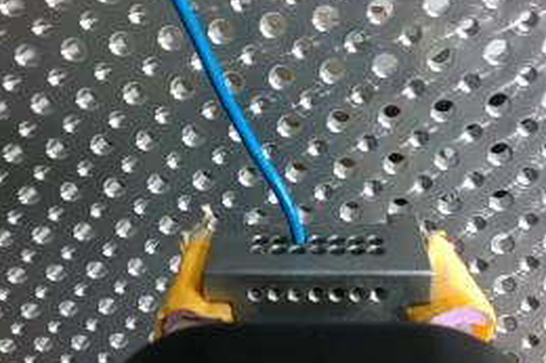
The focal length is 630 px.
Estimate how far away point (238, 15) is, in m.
0.23
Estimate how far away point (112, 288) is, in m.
0.29
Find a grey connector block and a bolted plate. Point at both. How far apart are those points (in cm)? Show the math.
Grey connector block: at (349, 278), depth ~ 12.1 cm
Bolted plate: at (481, 53), depth ~ 23.0 cm
Difference in the image plane ~ 8.4 cm
Depth difference = 23.0 - 12.1 = 10.9 cm
Straight-line distance = sqrt(difference in the image plane**2 + depth difference**2) = sqrt(8.4**2 + 10.9**2) = 13.8 cm
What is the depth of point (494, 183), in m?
0.25
